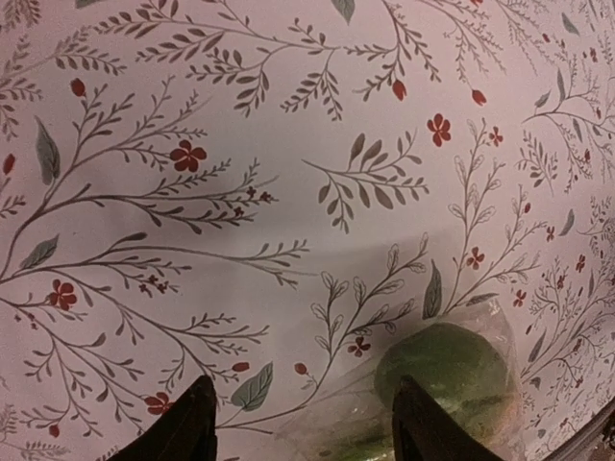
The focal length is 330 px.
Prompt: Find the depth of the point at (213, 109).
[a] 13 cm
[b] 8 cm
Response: a

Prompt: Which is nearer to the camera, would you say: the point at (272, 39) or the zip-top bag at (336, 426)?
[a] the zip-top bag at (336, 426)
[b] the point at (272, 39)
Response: b

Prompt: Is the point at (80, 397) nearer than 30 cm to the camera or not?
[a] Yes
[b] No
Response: a

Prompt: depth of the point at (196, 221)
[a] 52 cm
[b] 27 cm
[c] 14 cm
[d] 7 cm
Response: c

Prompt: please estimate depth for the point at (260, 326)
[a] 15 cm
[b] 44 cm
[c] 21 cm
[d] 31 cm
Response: a

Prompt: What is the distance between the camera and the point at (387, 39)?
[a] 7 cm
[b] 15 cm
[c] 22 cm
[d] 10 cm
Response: b

